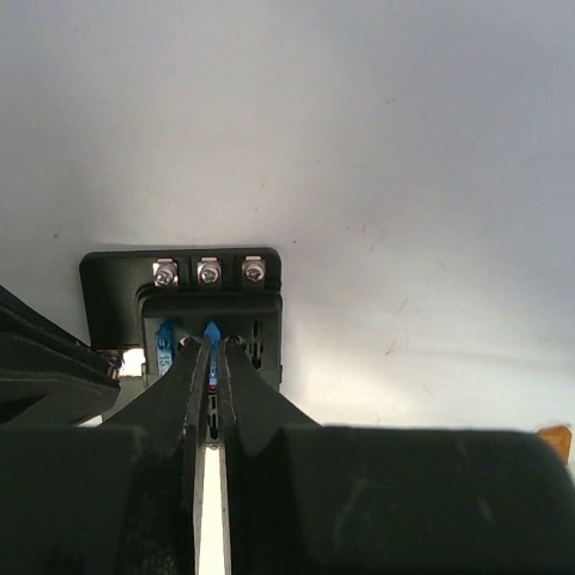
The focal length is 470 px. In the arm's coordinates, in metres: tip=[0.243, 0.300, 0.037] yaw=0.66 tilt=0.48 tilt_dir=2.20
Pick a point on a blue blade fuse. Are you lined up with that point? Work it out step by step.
Blue blade fuse: pixel (211, 326)
Where the gripper would land: (204, 329)
Offset right in the picture ≈ 0.003 m
Offset up in the picture ≈ 0.002 m
Picture right, in the arm's axes = (cos(yaw), sin(yaw)) = (cos(0.66), sin(0.66)) = (0.790, 0.613)
Picture up, in the arm's axes = (-sin(yaw), cos(yaw)) = (-0.613, 0.790)
Move = offset right * picture right + offset up * picture up = 0.003 * (0.790, 0.613) + 0.002 * (-0.613, 0.790) = (0.001, 0.003) m
Goal = tip + move = (0.243, 0.300) + (0.001, 0.003) = (0.244, 0.303) m
Length of the move = sqrt(0.001^2 + 0.003^2) = 0.003 m
Lined up (within 0.02 m)? 0.003 < 0.02, so yes
